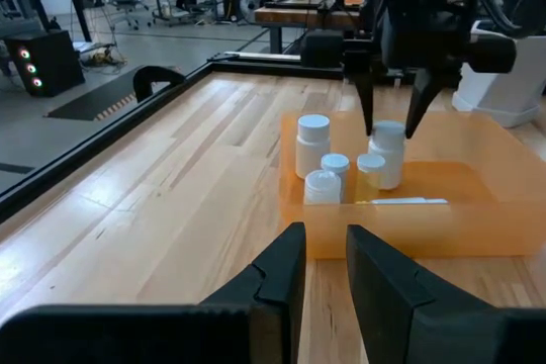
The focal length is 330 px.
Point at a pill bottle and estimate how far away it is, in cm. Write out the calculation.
Location: (313, 142)
Edges: (295, 146), (329, 146)
Size in the image = 329 - 295 = 34 px
Actual size ~ 3.8 cm
Depth = focal length * actual size / size in the image = 330 * 3.8 / 34 = 36.9 cm
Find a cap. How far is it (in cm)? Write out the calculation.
Location: (334, 161)
Edges: (321, 163), (349, 163)
Size in the image = 349 - 321 = 28 px
Actual size ~ 2.7 cm
Depth = focal length * actual size / size in the image = 330 * 2.7 / 28 = 31.8 cm
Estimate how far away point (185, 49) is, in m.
3.793
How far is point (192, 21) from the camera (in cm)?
473.4
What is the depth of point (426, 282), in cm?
6.8
